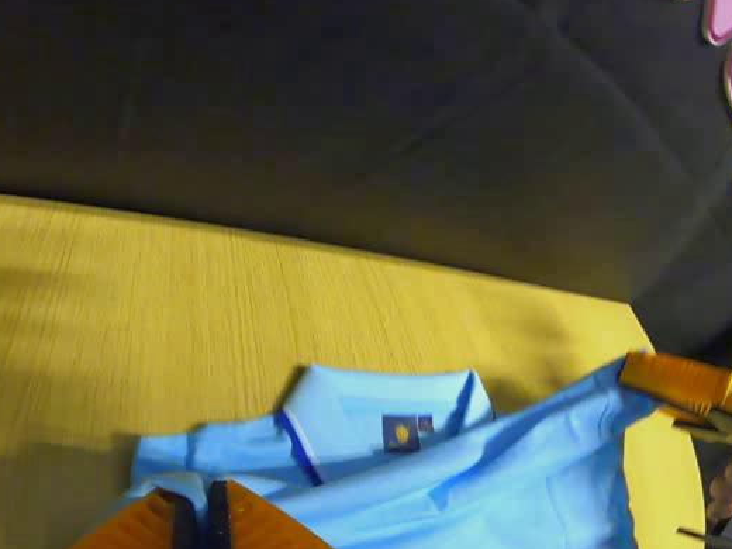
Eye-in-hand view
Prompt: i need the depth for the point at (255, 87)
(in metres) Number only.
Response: 0.180

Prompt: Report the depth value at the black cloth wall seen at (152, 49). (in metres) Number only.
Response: 0.146

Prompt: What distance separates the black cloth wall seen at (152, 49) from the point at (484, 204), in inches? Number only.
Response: 9.4

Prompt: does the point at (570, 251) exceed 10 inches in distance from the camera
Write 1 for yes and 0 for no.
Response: 1

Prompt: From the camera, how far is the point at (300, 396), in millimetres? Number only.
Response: 255

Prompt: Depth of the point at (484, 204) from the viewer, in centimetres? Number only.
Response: 31.1

